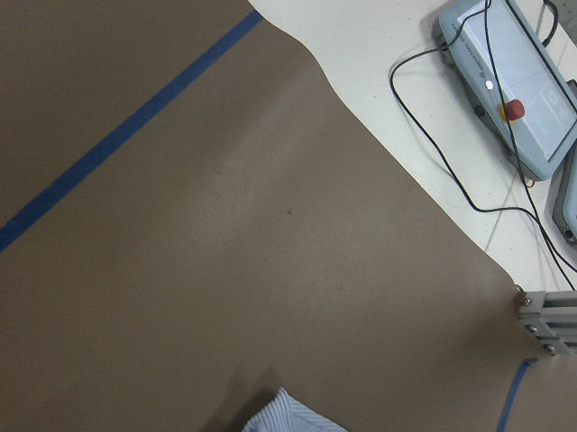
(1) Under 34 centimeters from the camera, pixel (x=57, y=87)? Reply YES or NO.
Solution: YES
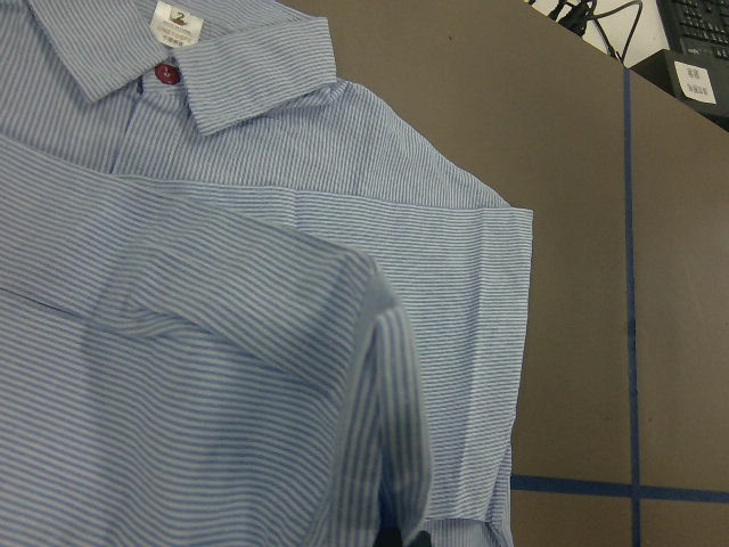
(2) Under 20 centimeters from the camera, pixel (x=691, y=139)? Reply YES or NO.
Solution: NO
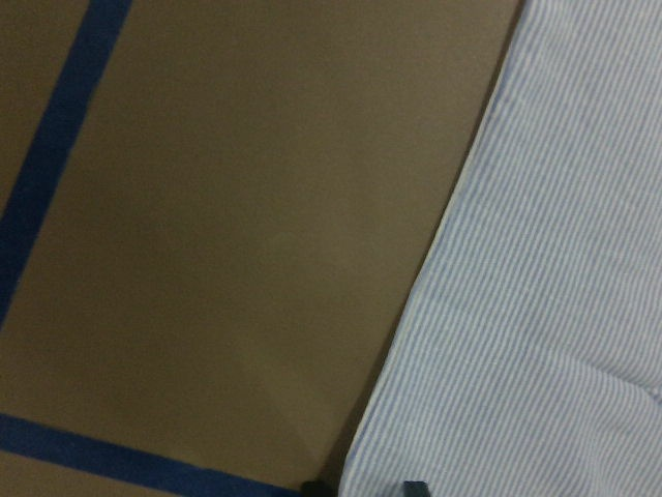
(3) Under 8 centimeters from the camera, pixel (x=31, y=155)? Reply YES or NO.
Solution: NO
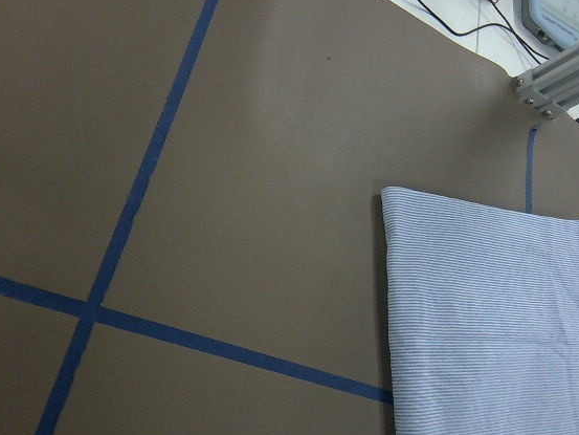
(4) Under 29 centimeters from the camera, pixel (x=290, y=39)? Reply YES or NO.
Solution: NO
